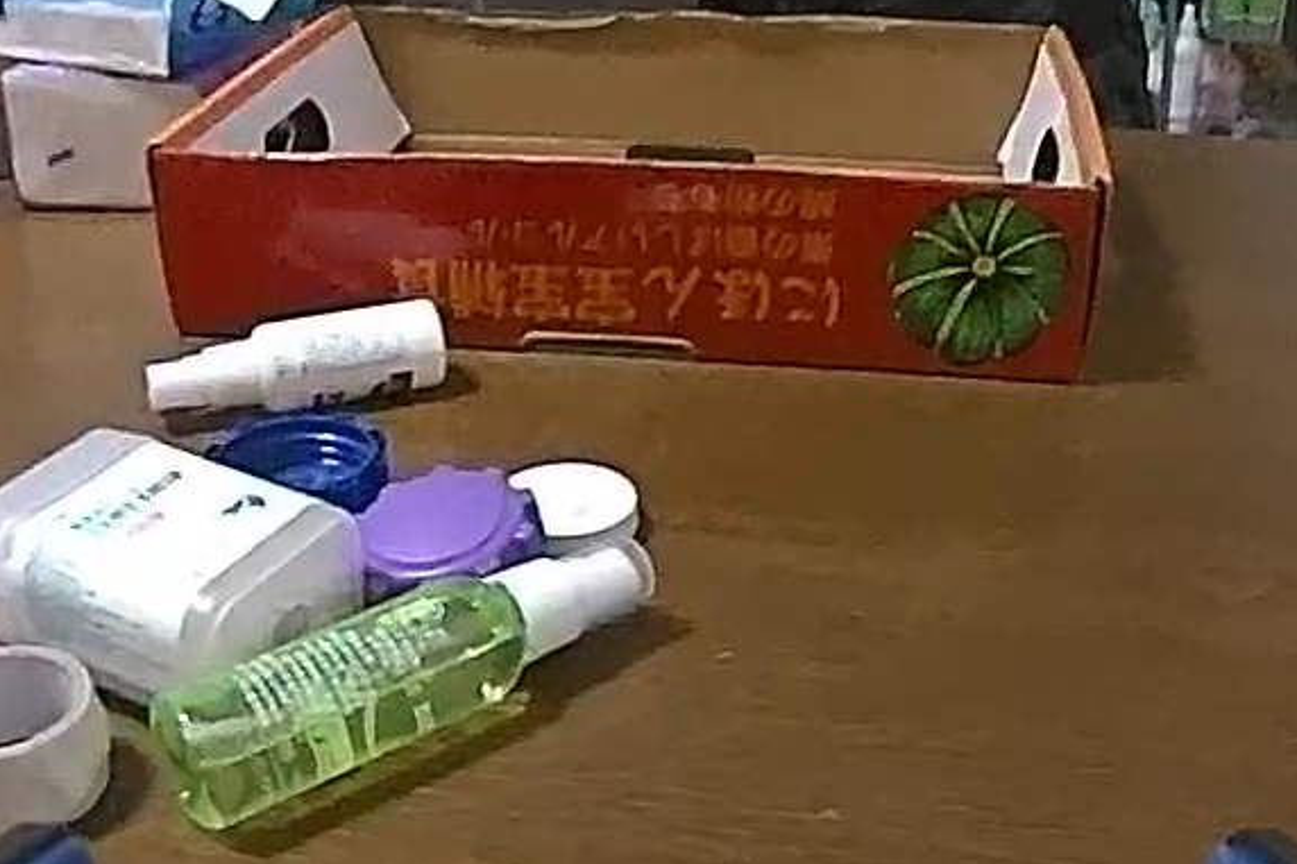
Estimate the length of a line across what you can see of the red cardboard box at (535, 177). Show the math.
True span: about 32.8 cm
Opposite edges: (150, 157), (1105, 208)
Span in the image = sqrt((1105 - 150)^2 + (208 - 157)^2) = 956 px
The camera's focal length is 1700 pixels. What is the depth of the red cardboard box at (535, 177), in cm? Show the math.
Distance = focal length * true span / span in the image = 1700 * 32.8 / 956 = 58.3 cm
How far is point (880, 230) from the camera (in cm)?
54.9
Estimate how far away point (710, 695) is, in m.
0.41
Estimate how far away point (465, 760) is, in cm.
38.9
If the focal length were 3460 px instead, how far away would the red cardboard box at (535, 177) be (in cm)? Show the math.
Distance = focal length * true span / span in the image = 3460 * 32.8 / 956 = 118.7 cm
